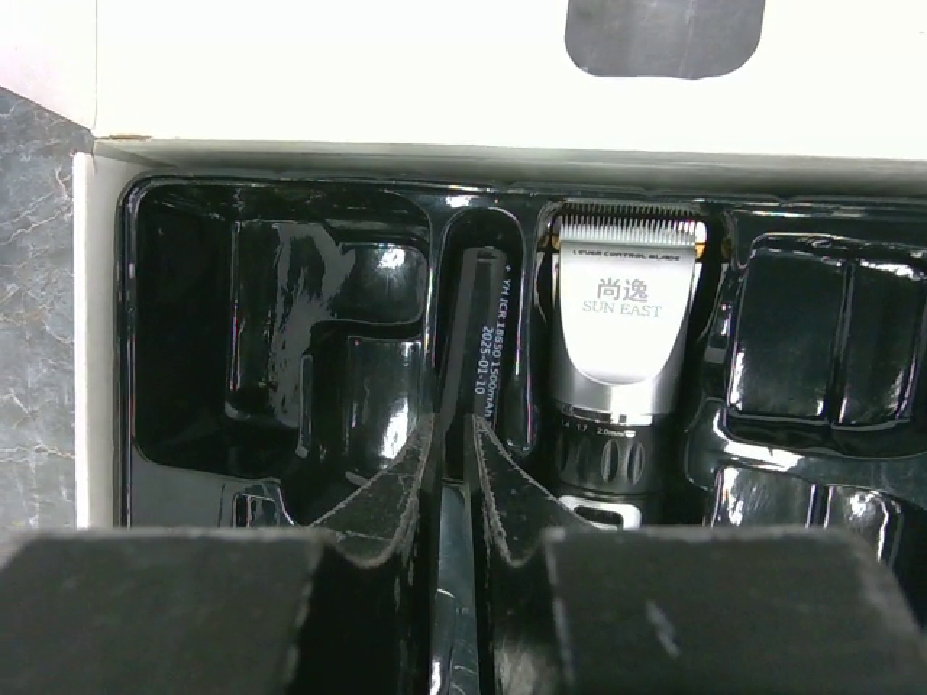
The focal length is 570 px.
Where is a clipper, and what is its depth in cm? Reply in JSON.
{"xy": [626, 264], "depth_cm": 16.2}
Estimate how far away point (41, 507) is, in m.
0.278
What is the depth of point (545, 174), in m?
0.154
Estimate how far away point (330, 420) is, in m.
0.204
